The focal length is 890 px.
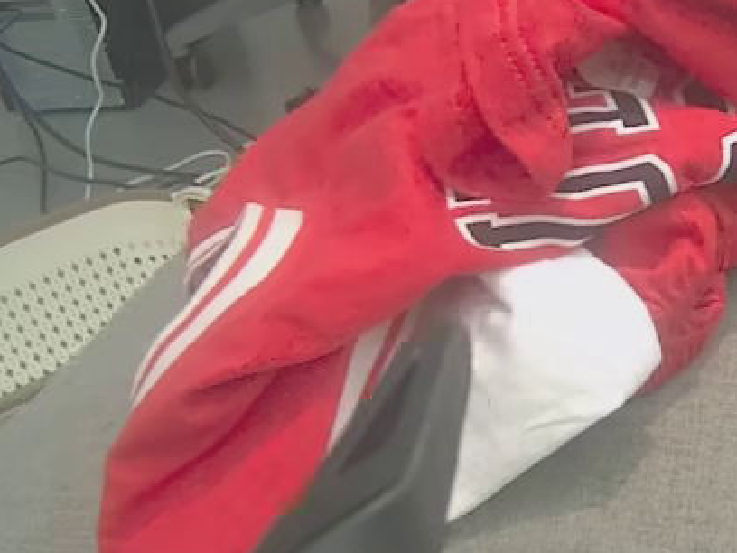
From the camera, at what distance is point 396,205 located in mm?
230

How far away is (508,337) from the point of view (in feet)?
0.744

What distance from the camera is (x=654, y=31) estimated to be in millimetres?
218

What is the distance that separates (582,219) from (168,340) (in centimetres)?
10.8

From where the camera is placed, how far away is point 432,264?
0.221 meters

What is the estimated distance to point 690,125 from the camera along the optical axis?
23.1 cm

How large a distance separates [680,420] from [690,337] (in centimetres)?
2.4

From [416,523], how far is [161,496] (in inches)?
5.89

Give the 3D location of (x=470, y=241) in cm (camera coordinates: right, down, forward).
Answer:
(2.5, -0.9, 23.3)

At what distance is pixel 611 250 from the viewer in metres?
0.237

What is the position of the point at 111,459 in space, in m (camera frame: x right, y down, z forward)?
(-0.056, 0.041, 0.232)

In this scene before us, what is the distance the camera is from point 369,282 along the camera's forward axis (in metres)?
0.220

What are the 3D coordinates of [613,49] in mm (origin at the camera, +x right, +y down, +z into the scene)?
(66, -63, 241)

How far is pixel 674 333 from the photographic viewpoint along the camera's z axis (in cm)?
24.4

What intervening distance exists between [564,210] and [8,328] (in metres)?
0.811

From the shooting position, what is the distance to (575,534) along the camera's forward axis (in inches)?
9.11

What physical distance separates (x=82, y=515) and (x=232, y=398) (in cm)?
8.6
